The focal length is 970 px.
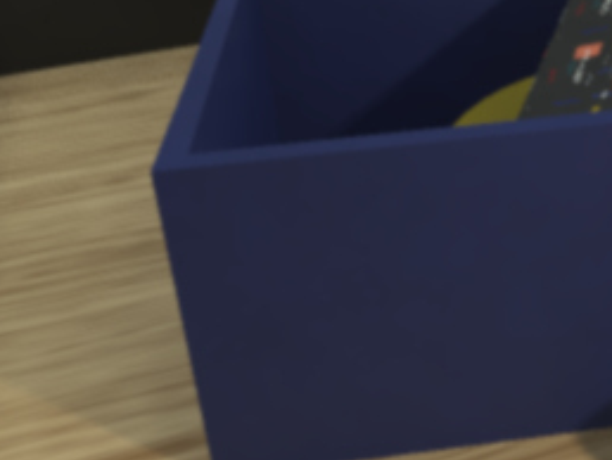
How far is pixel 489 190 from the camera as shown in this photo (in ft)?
1.39

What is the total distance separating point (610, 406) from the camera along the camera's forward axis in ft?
1.58

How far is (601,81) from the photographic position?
568 mm

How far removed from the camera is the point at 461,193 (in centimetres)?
42.5

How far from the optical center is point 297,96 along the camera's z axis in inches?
32.15

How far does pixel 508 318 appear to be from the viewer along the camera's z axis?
1.502 feet

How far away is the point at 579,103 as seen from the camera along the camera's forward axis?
1.849ft

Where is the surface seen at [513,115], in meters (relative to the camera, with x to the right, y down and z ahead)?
(0.150, -0.083, 0.687)

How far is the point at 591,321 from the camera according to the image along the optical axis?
0.46 metres

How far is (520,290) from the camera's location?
450 millimetres

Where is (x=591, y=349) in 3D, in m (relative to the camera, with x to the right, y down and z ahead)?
(0.139, 0.059, 0.466)
